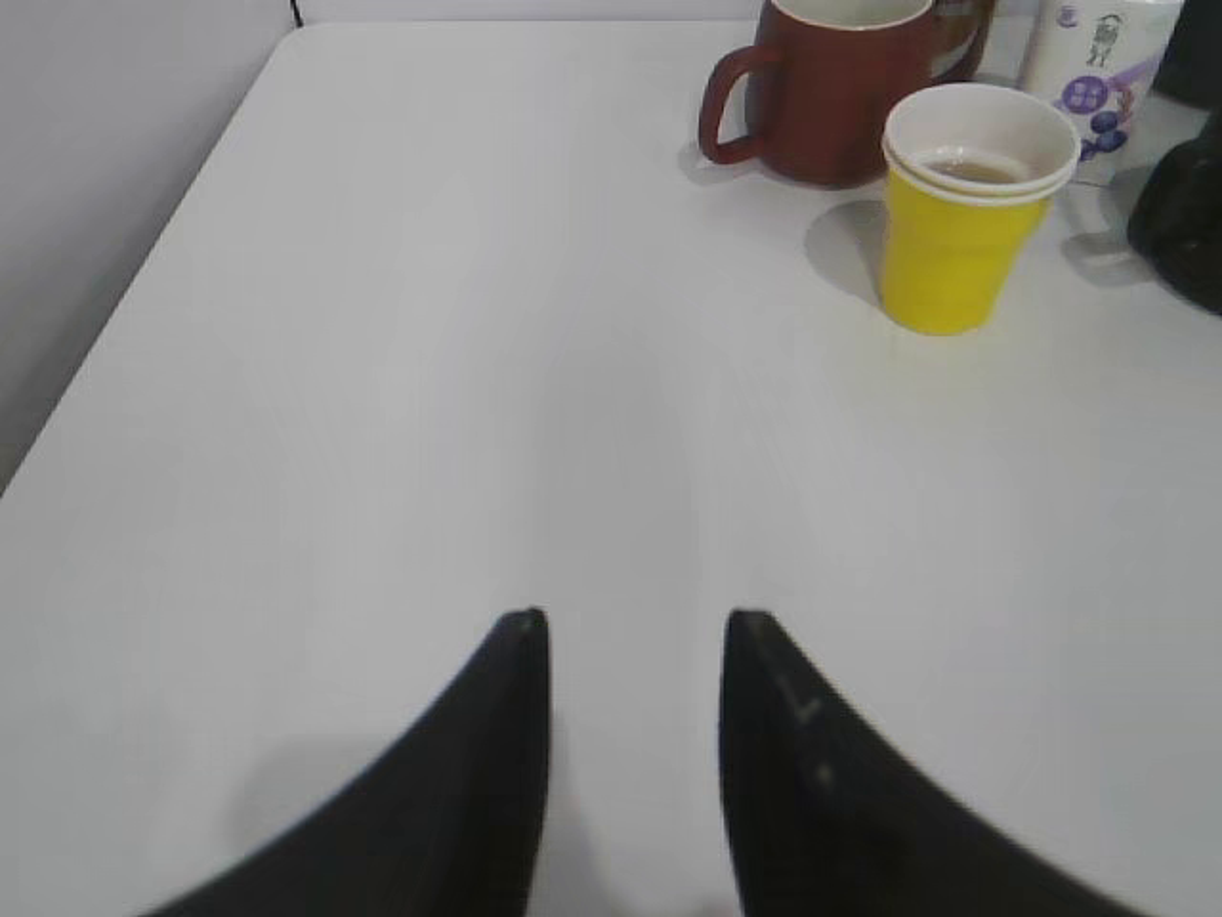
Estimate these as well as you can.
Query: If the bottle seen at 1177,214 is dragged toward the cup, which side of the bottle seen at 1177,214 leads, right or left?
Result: left
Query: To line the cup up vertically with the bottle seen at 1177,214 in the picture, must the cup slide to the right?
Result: yes
